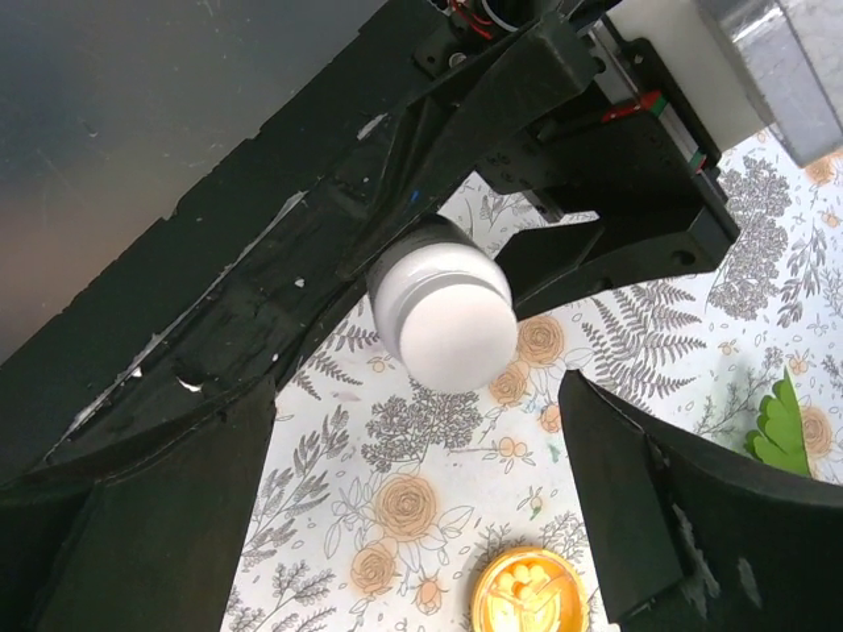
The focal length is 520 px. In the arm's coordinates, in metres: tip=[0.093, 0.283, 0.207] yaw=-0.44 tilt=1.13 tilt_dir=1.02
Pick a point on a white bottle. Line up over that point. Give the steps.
White bottle: pixel (440, 296)
Spot straight below the gripper: (350, 423)
Gap right in the picture ≈ 0.008 m
Gap up in the picture ≈ 0.028 m
Picture right, in the arm's axes = (cos(yaw), sin(yaw)) = (cos(-0.44), sin(-0.44)) = (0.905, -0.426)
Picture up, in the arm's axes = (-sin(yaw), cos(yaw)) = (0.426, 0.905)
Move = gap right · picture right + gap up · picture up = 0.008 · (0.905, -0.426) + 0.028 · (0.426, 0.905) = (0.019, 0.022) m
New position = tip + move = (0.093, 0.283) + (0.019, 0.022) = (0.112, 0.305) m
Length of the move = √(0.019² + 0.022²) = 0.029 m
Lined up to begin with (within 0.02 m)? 0.029 ≥ 0.02, so no
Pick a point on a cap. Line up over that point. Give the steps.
Cap: pixel (528, 591)
Spot straight below the gripper: (350, 423)
Gap right in the picture ≈ 0.114 m
Gap up in the picture ≈ -0.103 m
Picture right, in the arm's axes = (cos(yaw), sin(yaw)) = (cos(-0.44), sin(-0.44)) = (0.905, -0.426)
Picture up, in the arm's axes = (-sin(yaw), cos(yaw)) = (0.426, 0.905)
Move = gap right · picture right + gap up · picture up = 0.114 · (0.905, -0.426) + (-0.103) · (0.426, 0.905) = (0.059, -0.142) m
New position = tip + move = (0.093, 0.283) + (0.059, -0.142) = (0.152, 0.141) m
Length of the move = √(0.059² + (-0.142)²) = 0.154 m
Lined up to begin with (within 0.02 m)? 0.154 ≥ 0.02, so no
